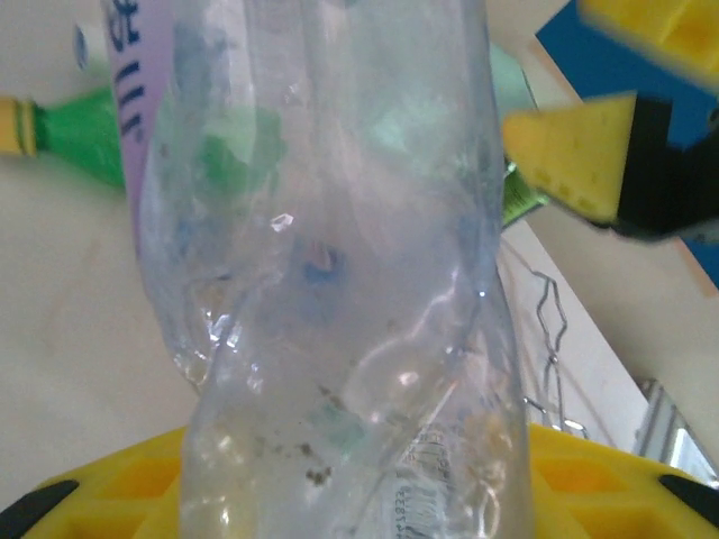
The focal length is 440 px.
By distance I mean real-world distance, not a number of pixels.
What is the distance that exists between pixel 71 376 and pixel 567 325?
51.2 cm

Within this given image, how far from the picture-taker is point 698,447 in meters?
0.59

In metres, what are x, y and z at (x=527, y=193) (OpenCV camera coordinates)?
(0.170, -0.076, 0.447)

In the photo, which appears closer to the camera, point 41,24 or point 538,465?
point 538,465

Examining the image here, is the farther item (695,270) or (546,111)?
(695,270)

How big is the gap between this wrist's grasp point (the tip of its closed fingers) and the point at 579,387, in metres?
0.47

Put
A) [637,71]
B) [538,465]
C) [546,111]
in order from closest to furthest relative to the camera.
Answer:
[538,465]
[546,111]
[637,71]

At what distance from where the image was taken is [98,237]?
0.26 metres

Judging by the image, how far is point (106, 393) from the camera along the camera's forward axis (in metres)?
0.23

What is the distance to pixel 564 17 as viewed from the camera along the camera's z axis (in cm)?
56.8

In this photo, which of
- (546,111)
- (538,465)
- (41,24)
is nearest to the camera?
(538,465)

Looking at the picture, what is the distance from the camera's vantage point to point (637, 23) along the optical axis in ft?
0.35

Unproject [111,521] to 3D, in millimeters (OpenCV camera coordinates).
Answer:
(-34, 34, 59)

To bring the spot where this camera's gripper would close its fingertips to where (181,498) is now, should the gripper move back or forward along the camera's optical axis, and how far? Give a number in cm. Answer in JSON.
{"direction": "back", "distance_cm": 3.4}

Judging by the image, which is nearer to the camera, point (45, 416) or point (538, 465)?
point (538, 465)

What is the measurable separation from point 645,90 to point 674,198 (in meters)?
0.45

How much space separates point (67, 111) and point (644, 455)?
24.90 inches

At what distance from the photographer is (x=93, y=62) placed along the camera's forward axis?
0.27 m

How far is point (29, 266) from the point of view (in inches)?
9.17

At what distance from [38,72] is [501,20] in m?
0.57

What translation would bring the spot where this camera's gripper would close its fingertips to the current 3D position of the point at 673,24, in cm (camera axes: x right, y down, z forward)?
(7.1, -9.1, 0.8)

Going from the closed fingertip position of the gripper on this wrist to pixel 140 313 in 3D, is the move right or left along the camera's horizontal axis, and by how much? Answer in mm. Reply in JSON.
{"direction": "left", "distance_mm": 129}

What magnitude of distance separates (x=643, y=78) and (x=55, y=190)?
62.3cm

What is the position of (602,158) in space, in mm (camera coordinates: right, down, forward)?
(109, -49, 196)

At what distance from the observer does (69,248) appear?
0.815ft

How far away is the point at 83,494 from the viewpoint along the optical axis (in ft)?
0.20

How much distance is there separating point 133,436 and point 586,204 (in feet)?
0.82
